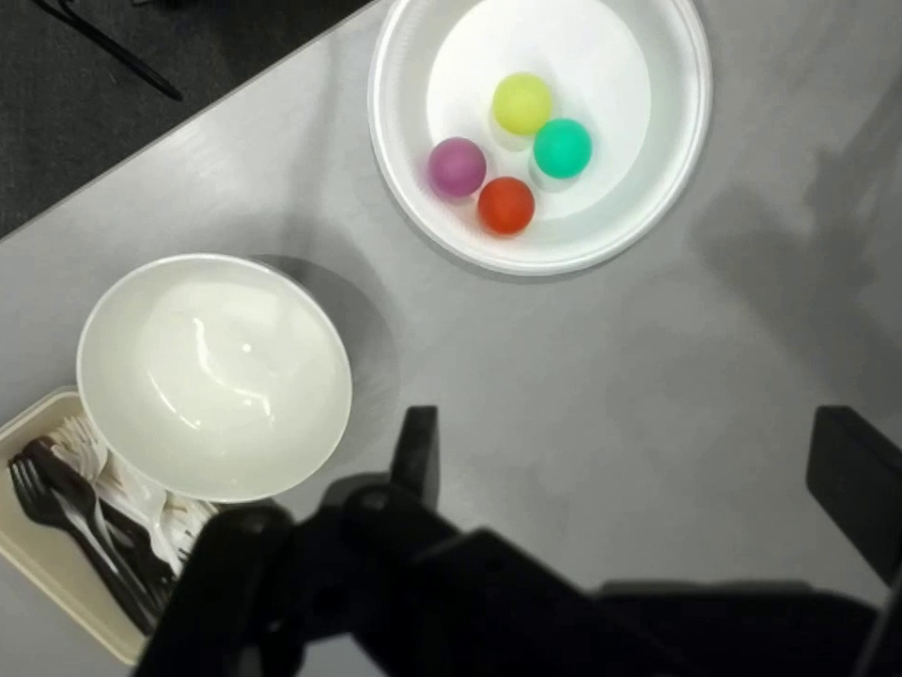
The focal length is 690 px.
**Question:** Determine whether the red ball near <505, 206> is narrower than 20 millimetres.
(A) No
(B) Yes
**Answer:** A

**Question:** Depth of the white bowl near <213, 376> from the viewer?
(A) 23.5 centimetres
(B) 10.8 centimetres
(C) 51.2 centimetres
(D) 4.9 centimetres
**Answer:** C

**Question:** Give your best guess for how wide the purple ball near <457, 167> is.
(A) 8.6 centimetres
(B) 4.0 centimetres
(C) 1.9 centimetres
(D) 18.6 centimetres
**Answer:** B

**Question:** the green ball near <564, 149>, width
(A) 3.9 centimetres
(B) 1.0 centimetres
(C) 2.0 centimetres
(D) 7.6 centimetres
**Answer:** A

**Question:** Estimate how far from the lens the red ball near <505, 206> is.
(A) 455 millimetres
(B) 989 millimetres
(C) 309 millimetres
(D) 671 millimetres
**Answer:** A

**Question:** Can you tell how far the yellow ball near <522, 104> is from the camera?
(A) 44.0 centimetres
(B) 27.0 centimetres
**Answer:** A

